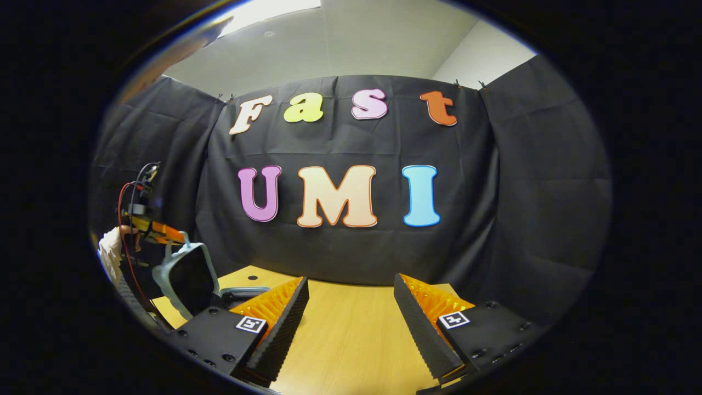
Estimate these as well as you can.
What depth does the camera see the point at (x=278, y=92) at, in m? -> The point at (x=278, y=92) has a depth from the camera of 1.008 meters.
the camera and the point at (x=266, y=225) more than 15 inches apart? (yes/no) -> Yes.
